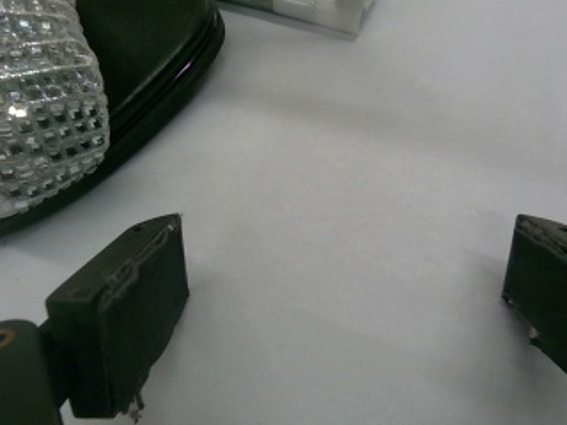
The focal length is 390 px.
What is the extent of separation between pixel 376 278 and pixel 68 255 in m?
0.083

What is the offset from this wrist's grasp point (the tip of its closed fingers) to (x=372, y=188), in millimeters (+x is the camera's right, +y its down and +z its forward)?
(11, -14, 7)

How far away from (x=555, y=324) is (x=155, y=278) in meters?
0.078

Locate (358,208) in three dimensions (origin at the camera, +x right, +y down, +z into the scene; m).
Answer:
(0.023, -0.001, 0.116)

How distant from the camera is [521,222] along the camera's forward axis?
0.263 feet

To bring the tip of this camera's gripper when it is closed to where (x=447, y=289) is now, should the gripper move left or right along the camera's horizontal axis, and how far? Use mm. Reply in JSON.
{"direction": "right", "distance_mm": 28}

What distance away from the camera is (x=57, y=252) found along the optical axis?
0.370 ft

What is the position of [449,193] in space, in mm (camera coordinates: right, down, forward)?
(52, -6, 116)

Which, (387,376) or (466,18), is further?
(466,18)

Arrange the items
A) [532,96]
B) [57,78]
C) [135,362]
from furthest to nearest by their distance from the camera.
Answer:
1. [532,96]
2. [57,78]
3. [135,362]

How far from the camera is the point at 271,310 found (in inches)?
4.05

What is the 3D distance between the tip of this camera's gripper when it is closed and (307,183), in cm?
2.1

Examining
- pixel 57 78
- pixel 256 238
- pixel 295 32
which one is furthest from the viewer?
pixel 295 32

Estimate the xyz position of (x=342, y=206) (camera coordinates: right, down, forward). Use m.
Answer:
(0.018, -0.002, 0.116)

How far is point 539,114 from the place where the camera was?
129 mm

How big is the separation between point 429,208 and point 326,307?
0.144 ft

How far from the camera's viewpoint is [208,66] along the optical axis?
0.445ft

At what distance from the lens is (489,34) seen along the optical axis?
5.90 inches

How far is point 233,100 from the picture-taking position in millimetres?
139

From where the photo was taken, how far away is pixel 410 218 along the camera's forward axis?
4.46 inches

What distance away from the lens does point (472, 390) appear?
90mm

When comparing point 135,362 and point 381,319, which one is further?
point 381,319

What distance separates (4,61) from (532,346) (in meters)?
0.141

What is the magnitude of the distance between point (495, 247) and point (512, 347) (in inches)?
1.11

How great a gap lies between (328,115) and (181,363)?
0.090 m

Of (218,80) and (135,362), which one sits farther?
(218,80)

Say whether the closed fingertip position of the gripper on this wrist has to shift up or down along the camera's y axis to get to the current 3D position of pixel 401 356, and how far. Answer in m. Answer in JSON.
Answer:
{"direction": "down", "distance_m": 0.030}
